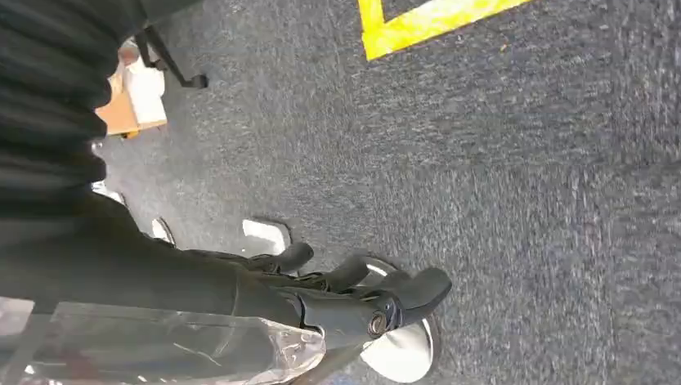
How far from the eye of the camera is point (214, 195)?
1529 mm

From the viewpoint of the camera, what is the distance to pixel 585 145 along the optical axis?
1.722 feet

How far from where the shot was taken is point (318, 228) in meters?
1.05

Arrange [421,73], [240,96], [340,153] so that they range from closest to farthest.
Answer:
1. [421,73]
2. [340,153]
3. [240,96]

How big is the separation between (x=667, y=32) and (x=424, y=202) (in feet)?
1.48

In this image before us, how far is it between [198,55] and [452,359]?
1.28 metres

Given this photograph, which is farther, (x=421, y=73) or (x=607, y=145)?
(x=421, y=73)

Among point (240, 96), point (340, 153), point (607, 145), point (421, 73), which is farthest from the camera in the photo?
point (240, 96)

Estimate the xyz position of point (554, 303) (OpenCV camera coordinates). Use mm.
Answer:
(379, 197, 619)

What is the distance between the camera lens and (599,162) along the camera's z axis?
517mm

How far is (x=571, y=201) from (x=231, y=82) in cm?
103.8

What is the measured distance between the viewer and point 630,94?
472mm

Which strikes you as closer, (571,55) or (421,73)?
(571,55)

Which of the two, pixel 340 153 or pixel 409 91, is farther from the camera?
pixel 340 153

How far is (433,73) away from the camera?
2.194 ft

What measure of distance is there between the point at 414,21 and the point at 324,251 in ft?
2.18

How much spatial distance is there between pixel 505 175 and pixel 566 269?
0.610 ft

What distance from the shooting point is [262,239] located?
1.28 meters

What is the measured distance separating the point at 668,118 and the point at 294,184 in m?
0.85

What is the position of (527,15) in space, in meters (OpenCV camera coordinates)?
(0.284, -0.269, 0.532)

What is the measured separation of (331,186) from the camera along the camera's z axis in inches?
38.01

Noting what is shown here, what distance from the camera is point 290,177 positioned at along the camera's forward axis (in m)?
1.09

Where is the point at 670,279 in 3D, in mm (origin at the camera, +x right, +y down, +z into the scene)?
(467, 123, 495)
